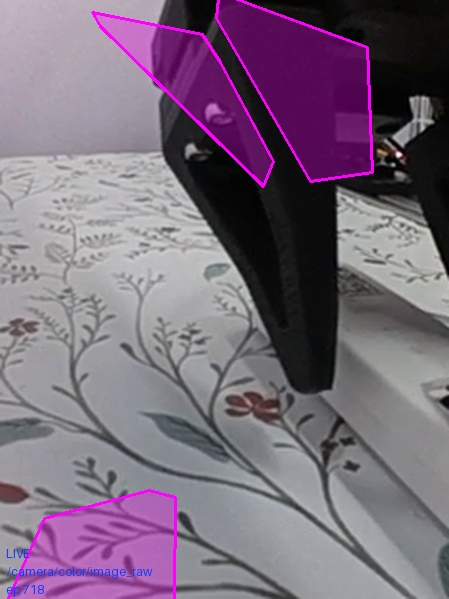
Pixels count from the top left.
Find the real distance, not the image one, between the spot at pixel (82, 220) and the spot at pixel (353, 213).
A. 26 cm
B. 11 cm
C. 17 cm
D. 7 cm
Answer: C
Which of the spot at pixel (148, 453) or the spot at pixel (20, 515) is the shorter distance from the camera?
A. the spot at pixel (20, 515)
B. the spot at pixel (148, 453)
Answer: A
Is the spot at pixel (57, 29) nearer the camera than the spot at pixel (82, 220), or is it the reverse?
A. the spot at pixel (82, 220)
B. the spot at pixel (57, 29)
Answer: A
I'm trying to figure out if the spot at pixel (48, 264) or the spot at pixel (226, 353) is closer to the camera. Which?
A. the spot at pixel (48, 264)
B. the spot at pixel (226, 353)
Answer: B
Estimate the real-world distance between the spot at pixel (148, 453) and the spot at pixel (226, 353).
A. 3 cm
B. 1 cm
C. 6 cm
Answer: C
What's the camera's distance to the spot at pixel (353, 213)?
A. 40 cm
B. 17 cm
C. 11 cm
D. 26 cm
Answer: A
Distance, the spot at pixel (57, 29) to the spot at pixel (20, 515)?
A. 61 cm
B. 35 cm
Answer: A
